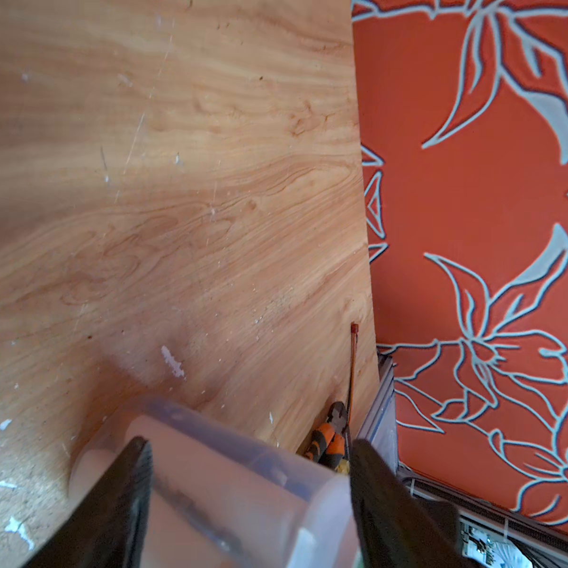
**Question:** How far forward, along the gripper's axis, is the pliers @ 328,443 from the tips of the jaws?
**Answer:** 18.4 centimetres

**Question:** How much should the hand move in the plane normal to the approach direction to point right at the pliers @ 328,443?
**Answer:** right: 8.4 centimetres, down: 24.1 centimetres

